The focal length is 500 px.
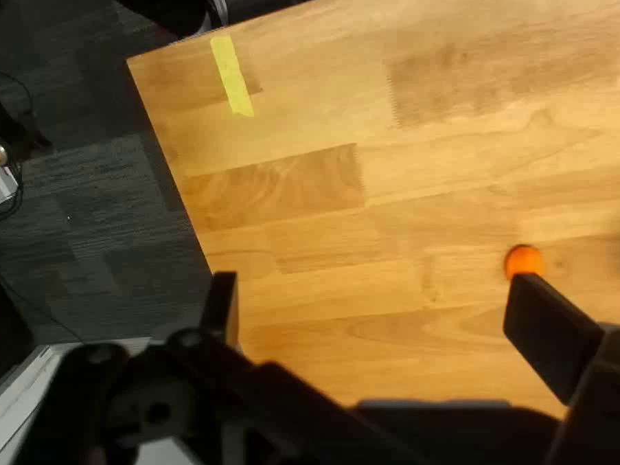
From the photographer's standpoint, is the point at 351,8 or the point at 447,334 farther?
the point at 447,334

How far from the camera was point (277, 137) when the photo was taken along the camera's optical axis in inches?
22.38

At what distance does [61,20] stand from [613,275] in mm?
1419

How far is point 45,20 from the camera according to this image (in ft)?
4.44

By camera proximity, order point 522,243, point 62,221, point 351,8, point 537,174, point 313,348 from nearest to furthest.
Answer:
point 351,8 → point 537,174 → point 522,243 → point 313,348 → point 62,221

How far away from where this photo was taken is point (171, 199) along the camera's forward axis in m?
1.57

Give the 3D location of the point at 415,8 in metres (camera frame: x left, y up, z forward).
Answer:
(-0.098, 0.211, 0.484)

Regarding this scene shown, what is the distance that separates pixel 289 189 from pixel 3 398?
5.423ft

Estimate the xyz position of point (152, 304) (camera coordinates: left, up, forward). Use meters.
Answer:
(0.573, -0.262, 1.798)

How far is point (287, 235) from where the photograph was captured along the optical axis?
0.63 metres

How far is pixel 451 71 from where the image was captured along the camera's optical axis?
0.50 metres

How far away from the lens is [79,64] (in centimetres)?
139.9

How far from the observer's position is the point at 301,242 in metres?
0.63

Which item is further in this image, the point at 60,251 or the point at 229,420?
the point at 60,251

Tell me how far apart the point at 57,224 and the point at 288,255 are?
4.444ft

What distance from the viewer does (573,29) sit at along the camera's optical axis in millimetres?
469

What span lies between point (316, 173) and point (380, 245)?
0.12 m

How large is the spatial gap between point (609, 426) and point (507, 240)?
20.48 inches

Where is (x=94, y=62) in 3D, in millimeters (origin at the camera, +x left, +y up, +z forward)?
(608, 481, 1389)

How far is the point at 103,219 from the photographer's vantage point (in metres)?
1.65

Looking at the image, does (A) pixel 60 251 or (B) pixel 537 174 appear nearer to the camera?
(B) pixel 537 174

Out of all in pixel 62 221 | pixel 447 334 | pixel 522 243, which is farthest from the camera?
pixel 62 221

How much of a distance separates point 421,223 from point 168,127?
316 mm
